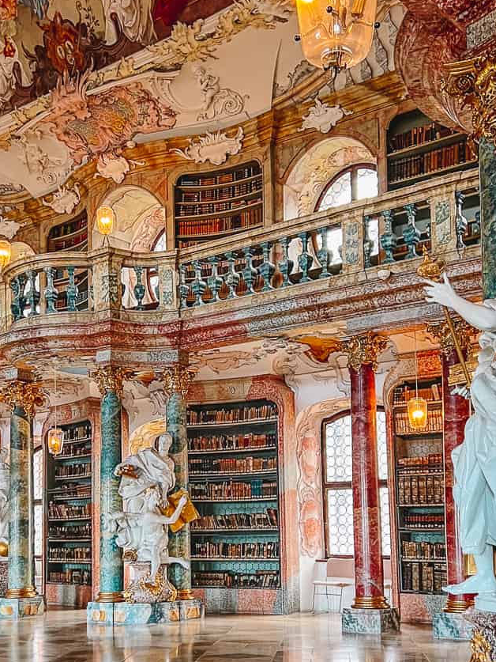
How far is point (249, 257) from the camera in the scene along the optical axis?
1563 cm

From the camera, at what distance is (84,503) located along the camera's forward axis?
21.4 meters

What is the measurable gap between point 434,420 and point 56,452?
6.73m

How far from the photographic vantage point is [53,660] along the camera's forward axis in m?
12.2

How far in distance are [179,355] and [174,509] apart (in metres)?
2.56

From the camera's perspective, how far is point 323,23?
616cm

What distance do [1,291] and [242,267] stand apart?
5213 millimetres

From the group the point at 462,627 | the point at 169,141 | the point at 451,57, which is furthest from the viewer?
the point at 169,141

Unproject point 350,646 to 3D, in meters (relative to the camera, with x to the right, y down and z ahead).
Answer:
(1.28, 3.94, 12.72)

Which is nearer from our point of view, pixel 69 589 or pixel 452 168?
pixel 452 168

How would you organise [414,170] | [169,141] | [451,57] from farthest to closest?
[169,141], [414,170], [451,57]

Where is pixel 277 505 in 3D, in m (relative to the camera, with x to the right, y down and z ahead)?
(0.55, 3.21, 18.69)

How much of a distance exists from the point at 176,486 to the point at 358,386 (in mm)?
3958

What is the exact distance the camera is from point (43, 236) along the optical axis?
2162 cm

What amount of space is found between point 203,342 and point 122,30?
234 inches

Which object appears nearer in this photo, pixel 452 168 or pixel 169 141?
pixel 452 168

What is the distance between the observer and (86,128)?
19.5 metres

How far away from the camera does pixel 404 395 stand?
56.4 feet

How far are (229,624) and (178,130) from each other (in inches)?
352

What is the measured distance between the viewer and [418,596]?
645 inches

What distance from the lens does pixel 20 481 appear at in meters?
19.2

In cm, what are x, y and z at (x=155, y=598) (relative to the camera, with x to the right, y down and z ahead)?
(-150, 434, 1647)

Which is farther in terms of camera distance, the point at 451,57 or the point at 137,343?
the point at 137,343
